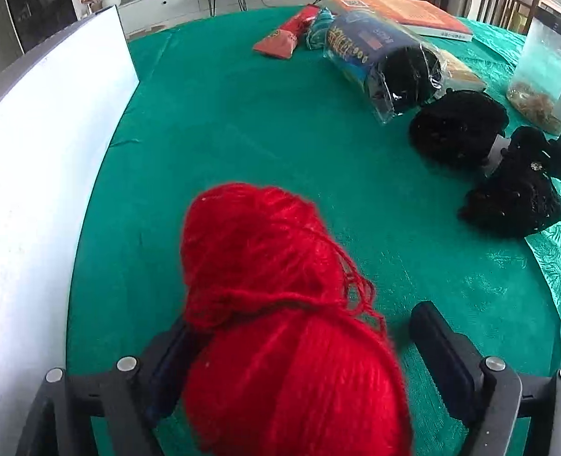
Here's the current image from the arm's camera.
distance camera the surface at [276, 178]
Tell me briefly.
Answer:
16.1 cm.
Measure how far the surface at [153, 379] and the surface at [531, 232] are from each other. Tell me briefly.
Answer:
approx 18.9 cm
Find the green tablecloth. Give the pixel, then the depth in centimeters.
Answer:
[259, 131], 18.6 cm
